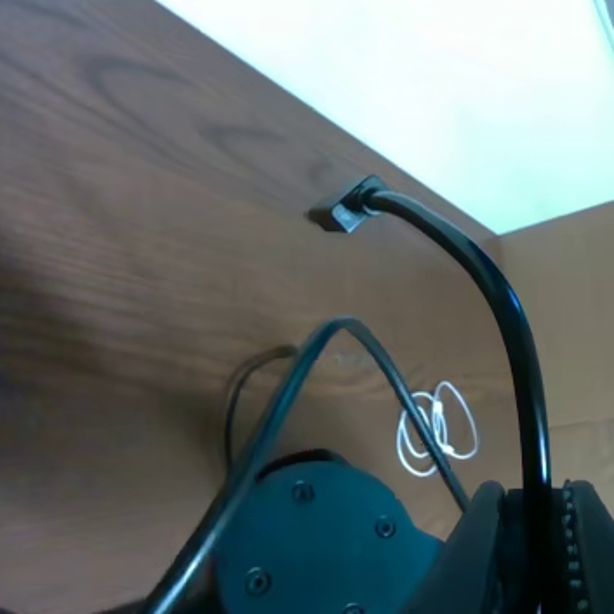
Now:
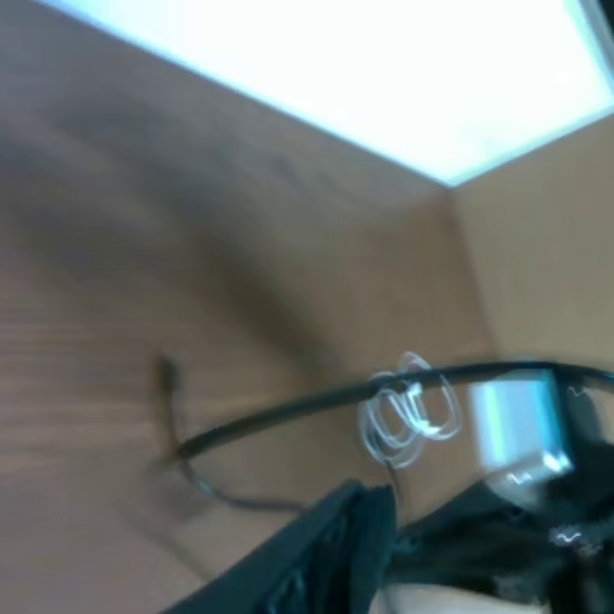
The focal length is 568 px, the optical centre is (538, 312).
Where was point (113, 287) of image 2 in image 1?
[218, 266]
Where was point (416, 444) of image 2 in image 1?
[433, 459]
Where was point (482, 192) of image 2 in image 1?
[527, 243]
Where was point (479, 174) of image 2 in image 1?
[525, 226]
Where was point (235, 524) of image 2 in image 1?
hidden
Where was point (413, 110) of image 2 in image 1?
[479, 162]
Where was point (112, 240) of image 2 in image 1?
[223, 228]
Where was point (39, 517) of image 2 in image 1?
[133, 437]
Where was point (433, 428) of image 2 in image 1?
[450, 449]
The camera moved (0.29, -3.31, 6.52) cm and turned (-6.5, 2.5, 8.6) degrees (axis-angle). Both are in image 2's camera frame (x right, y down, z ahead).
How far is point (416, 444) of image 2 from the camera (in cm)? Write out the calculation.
In image 1: (433, 459)
Lens distortion: small
Without the rotation = (433, 459) rotated by (6.5, -2.5, -8.6) degrees = (428, 409)
Shift in y = 409 - 444 = -35 px
Pixels from centre = 409 - 312 = 97 px
Depth = (focal length * move down - pixels from centre * move ahead) / shift = (568 * (-3.31) - 97 * 6.52) / (-35) = (-1880.08 - 632.44) / (-35) = -2512.52 / (-35) = 71.8 cm
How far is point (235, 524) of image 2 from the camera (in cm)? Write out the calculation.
In image 1: hidden, so can't triangulate
Estimated depth: about 44.7 cm
